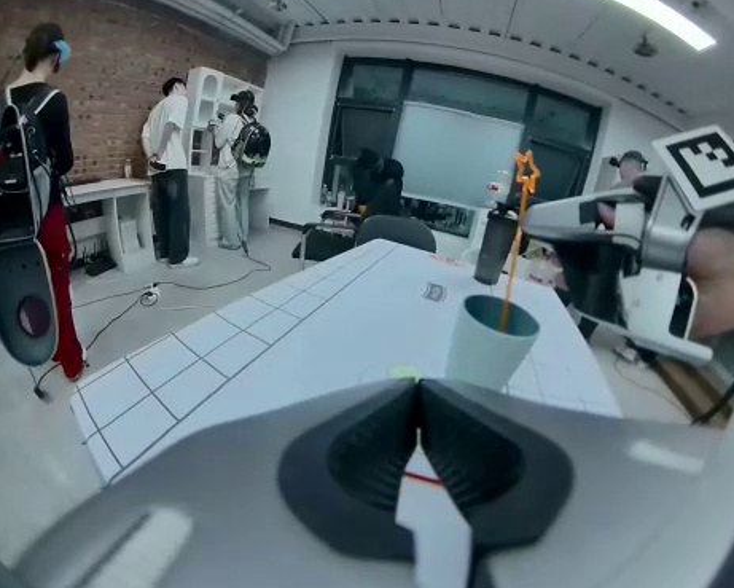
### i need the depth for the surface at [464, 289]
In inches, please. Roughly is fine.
21 inches

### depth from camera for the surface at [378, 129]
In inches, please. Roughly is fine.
106 inches

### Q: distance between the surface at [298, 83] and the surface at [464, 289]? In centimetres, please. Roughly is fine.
351 centimetres

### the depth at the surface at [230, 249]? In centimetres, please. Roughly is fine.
247 centimetres

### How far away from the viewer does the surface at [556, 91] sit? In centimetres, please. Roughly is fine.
169 centimetres

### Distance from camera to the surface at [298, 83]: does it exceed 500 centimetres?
no

